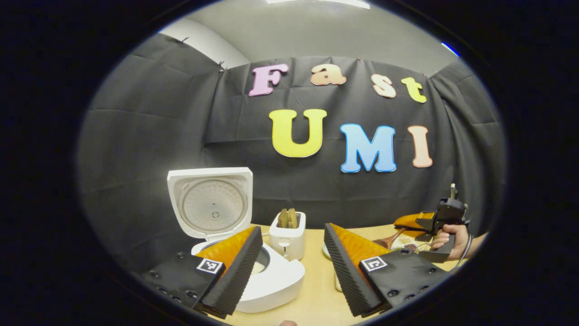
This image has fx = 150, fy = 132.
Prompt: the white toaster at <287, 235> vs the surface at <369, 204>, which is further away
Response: It's the surface at <369, 204>.

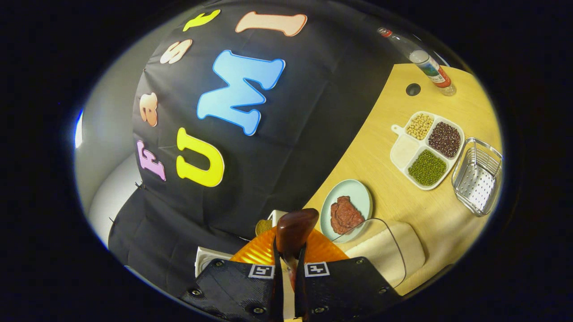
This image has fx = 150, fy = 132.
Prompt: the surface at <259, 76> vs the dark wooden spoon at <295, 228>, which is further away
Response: It's the surface at <259, 76>.

